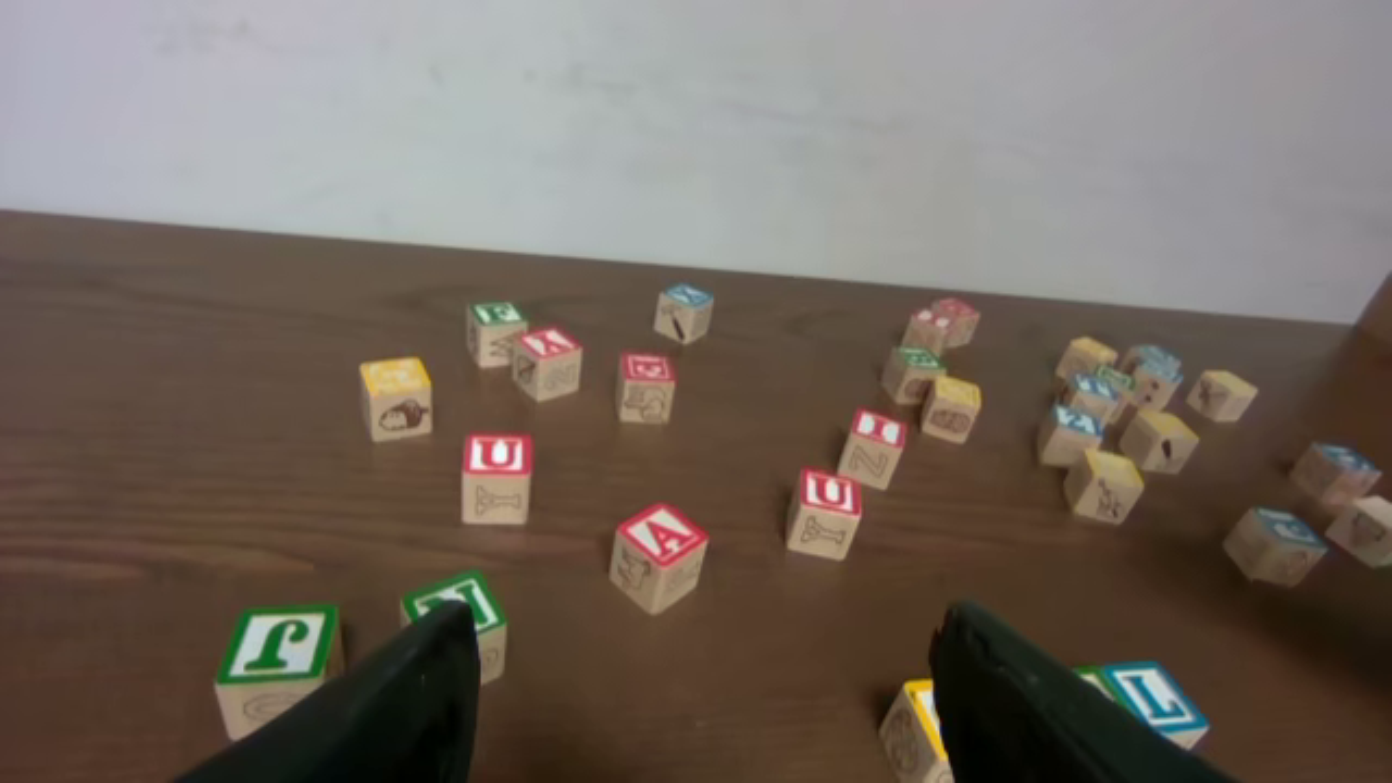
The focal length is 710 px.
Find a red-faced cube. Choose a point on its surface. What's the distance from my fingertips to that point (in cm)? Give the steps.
Where the fingertips would meet: pixel (693, 642), depth ~ 9.5 cm
Red-faced cube: pixel (660, 542), depth ~ 29.9 cm
Ahead = object depth - fingertip depth = 29.9 - 9.5 = 20.4 cm
Right of the fingertips ~ -1.6 cm
Down from the fingertips ~ 3.0 cm
Straight-line distance = sqrt(ahead**2 + right**2 + down**2) = sqrt(20.4**2 + (-1.6)**2 + 3.0**2) = 20.7 cm
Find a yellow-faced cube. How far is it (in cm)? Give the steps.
Position in the image: (399, 416)
Edge pixels: (392, 359), (400, 437)
Span in the image = sqrt((400 - 392)**2 + (437 - 359)**2) = 78 px
Real span ~ 4.1 cm
Distance from the camera = focal length * real span / span in the image = 710 * 4.1 / 78 = 37.3 cm
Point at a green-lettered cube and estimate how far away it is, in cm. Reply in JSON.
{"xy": [283, 660], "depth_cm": 22.4}
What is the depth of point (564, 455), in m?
0.384
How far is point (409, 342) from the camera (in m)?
0.450
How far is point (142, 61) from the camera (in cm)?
47.9
